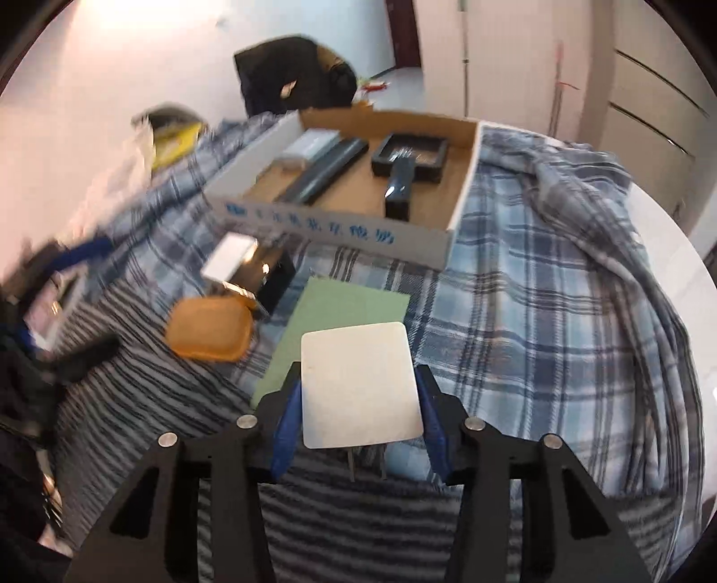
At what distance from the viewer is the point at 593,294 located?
0.151 m

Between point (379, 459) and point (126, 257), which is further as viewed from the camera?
point (126, 257)

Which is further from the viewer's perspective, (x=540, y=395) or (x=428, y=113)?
(x=428, y=113)

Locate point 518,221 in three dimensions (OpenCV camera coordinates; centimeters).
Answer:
(13.6, -6.6, 19.7)

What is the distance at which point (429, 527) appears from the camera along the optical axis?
0.088 metres

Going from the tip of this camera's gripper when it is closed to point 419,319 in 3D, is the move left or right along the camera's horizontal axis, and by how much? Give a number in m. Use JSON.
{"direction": "right", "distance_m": 0.037}

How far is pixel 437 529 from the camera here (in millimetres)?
87

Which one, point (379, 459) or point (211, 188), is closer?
point (379, 459)

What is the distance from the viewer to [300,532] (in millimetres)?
91

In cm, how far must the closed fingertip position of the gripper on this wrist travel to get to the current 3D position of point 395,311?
4.9

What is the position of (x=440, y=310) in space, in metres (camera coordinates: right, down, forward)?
(0.052, 0.007, 0.168)

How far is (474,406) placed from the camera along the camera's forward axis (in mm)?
133

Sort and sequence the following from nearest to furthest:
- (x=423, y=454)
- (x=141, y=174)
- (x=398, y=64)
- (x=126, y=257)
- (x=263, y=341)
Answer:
(x=423, y=454)
(x=263, y=341)
(x=126, y=257)
(x=141, y=174)
(x=398, y=64)

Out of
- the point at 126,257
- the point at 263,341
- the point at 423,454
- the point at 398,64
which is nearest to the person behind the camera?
the point at 423,454

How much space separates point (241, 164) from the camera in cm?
26.1

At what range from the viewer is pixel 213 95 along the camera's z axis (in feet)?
4.244

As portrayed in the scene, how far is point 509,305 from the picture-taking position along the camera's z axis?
15.4 centimetres

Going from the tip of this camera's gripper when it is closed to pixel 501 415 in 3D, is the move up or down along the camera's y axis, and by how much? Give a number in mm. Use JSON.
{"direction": "down", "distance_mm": 27}

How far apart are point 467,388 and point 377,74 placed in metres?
4.087

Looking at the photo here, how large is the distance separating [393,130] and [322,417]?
12.00 inches

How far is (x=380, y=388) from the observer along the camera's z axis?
0.100 m

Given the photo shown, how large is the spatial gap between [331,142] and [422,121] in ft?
0.350

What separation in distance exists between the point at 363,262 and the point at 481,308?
0.088 meters

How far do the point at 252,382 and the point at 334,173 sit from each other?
20.5 cm

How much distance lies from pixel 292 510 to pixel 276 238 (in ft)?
0.668

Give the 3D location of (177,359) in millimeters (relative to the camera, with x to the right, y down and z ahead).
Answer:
(-123, 41, 157)

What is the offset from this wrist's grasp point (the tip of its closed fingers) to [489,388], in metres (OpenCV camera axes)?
(0.073, 0.013, 0.007)
